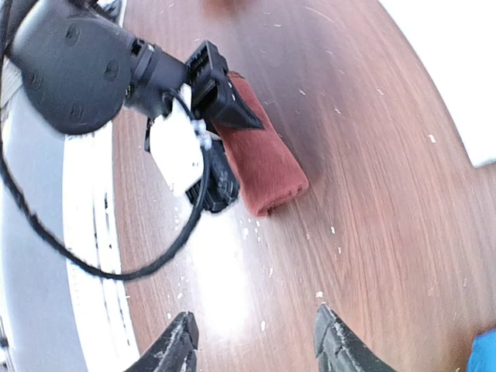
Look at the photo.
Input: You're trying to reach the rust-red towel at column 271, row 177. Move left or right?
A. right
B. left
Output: A
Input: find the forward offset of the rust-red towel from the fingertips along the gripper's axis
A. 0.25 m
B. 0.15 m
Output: B
